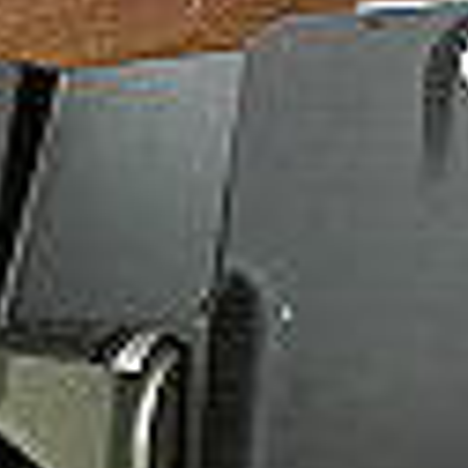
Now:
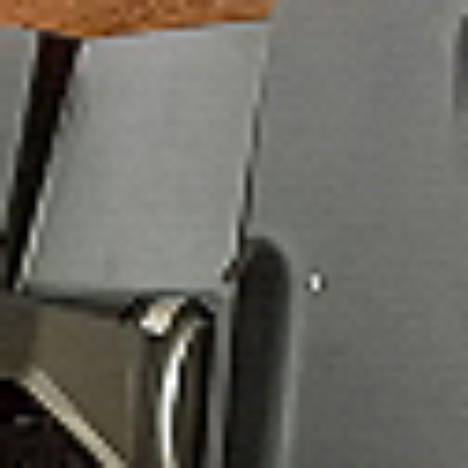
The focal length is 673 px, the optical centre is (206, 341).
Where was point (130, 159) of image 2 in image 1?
[109, 190]
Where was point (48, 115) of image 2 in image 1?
[28, 147]
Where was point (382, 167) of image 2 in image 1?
[354, 200]
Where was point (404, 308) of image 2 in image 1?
[377, 340]
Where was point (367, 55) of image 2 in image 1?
[339, 89]
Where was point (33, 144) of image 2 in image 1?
[12, 177]
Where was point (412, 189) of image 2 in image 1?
[383, 222]
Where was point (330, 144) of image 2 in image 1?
[303, 177]
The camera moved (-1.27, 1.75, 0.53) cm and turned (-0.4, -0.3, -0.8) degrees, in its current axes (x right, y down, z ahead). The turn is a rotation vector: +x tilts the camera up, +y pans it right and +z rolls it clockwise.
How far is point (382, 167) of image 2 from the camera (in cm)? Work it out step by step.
Match in image 1: (354, 200)
Lens distortion: small
Without the rotation = (354, 200) rotated by (0.4, 0.3, 0.8) degrees = (360, 197)
Parallax in y = 197 − 167 = 30 px
Pixels from centre = 197 − 341 = -144 px
Depth = (focal length × move down − pixels from centre × move ahead) ÷ parallax = (673 × 1.75 − (-144) × 0.53) ÷ 30 = (1177.75 − (-76.32)) ÷ 30 = 1254.07 ÷ 30 = 41.8 cm
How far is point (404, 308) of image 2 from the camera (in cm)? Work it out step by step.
Match in image 1: (377, 340)
Lens distortion: small
Without the rotation = (377, 340) rotated by (0.4, 0.3, 0.8) degrees = (381, 338)
Parallax in y = 338 − 308 = 30 px
Pixels from centre = 338 − 341 = -3 px
Depth = (focal length × move down − pixels from centre × move ahead) ÷ parallax = (673 × 1.75 − (-3) × 0.53) ÷ 30 = (1177.75 − (-1.59)) ÷ 30 = 1179.34 ÷ 30 = 39.3 cm
